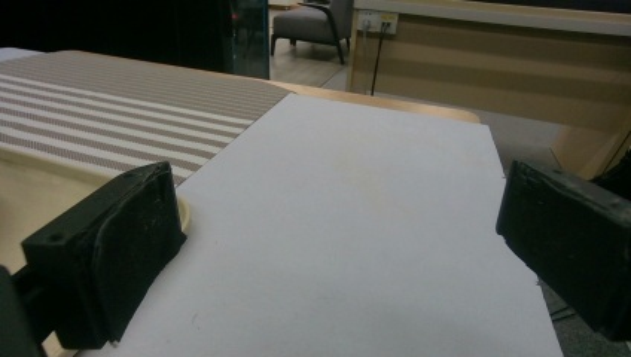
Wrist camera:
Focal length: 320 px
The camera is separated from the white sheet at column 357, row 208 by 24.8 centimetres.
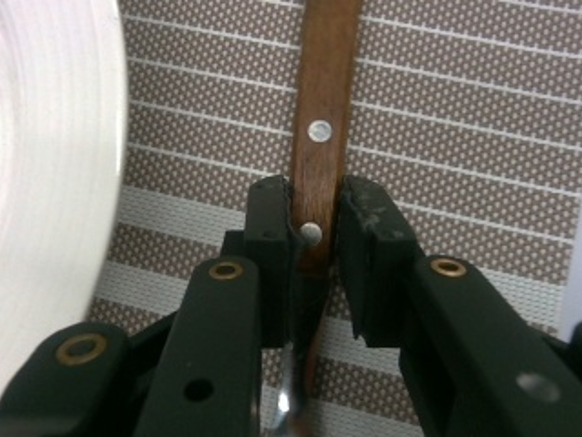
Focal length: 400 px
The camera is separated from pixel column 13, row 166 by 9.3 centimetres.
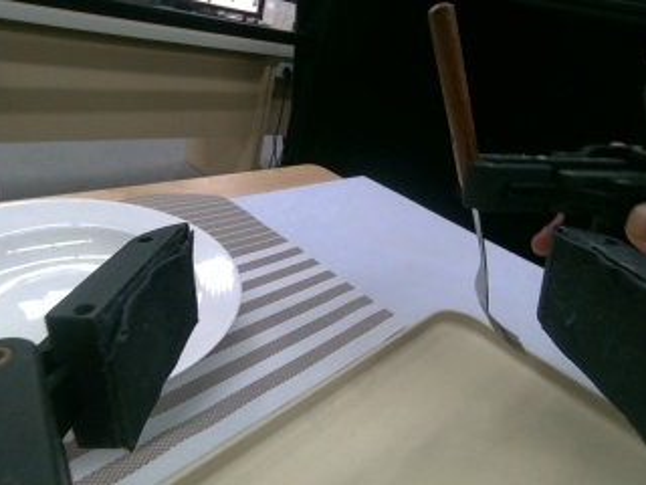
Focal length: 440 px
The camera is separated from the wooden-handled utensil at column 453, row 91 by 21.2 centimetres.
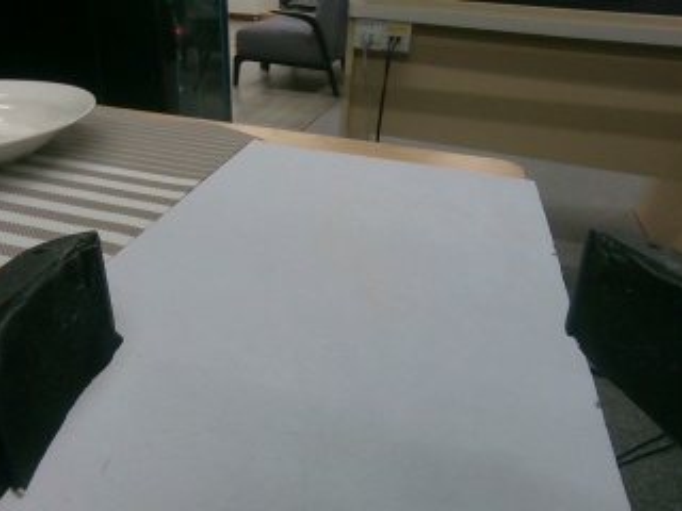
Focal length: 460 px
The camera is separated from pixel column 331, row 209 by 34.0 centimetres.
